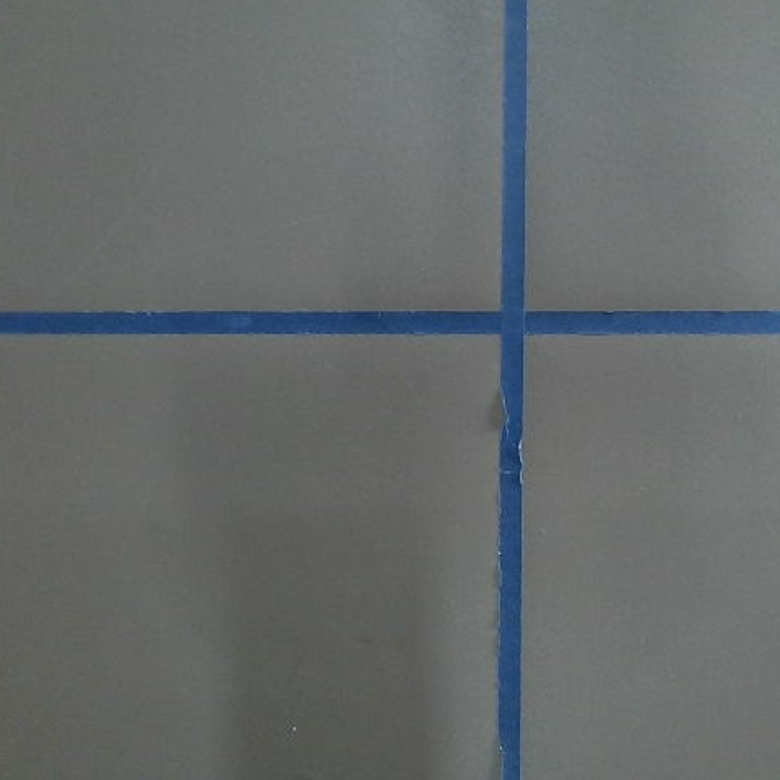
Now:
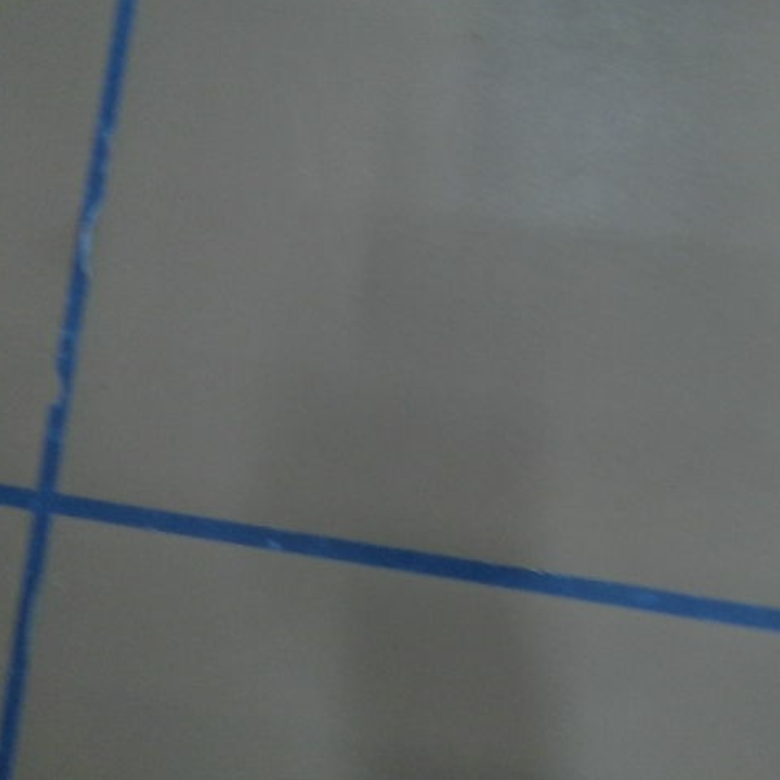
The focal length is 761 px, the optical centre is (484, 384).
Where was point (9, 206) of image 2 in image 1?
out of view
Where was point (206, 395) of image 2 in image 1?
out of view
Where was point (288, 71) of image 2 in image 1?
out of view
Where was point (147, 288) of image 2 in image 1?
out of view
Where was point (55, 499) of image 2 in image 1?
out of view
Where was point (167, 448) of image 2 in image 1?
out of view
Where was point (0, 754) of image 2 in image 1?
out of view
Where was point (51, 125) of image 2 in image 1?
out of view
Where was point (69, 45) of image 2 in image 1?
out of view
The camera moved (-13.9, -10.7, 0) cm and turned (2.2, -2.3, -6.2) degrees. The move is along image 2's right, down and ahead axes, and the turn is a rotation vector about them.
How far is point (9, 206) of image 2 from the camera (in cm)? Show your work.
Same point in image 1: out of view, so can't triangulate
Depth ≈ 37.0 cm
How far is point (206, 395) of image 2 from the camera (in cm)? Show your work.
Same point in image 1: out of view, so can't triangulate
Depth ≈ 35.5 cm
